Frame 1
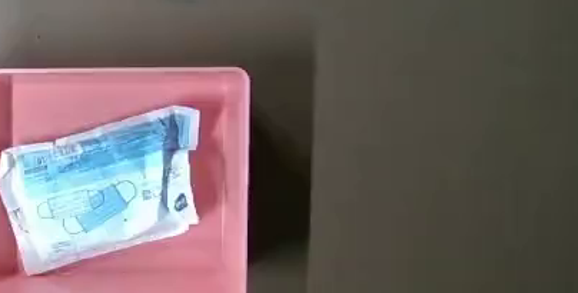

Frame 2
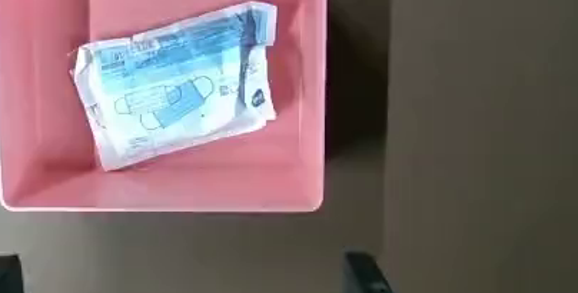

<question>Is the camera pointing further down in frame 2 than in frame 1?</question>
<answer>yes</answer>
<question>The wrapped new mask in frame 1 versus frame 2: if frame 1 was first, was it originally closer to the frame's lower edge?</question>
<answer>yes</answer>
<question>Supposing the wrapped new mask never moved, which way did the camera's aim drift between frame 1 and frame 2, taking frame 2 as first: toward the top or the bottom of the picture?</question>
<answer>the top</answer>
